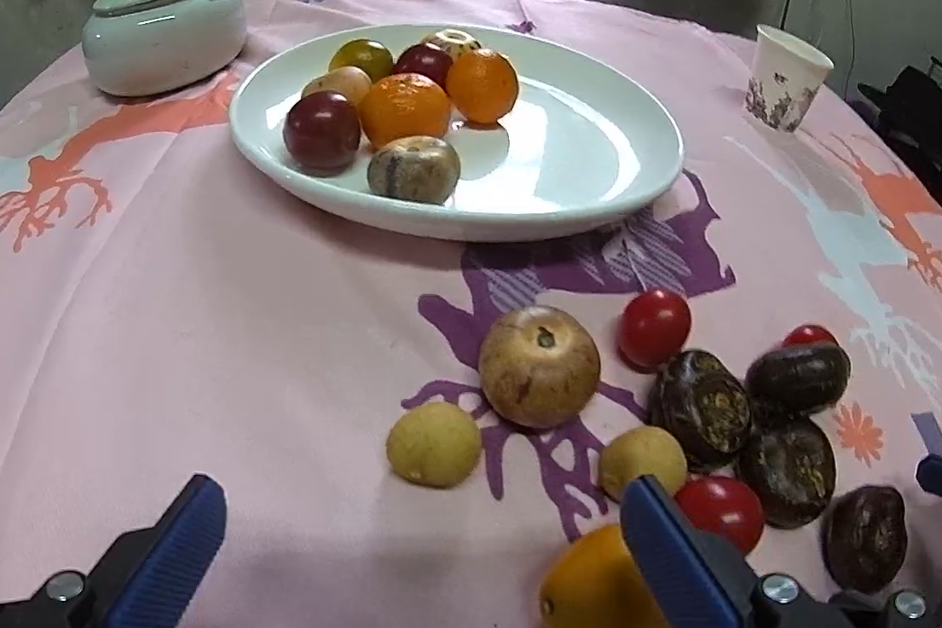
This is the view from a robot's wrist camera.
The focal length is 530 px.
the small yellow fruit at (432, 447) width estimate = 28 mm
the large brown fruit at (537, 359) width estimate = 39 mm
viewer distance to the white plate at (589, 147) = 287 mm
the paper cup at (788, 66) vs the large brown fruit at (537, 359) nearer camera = The large brown fruit
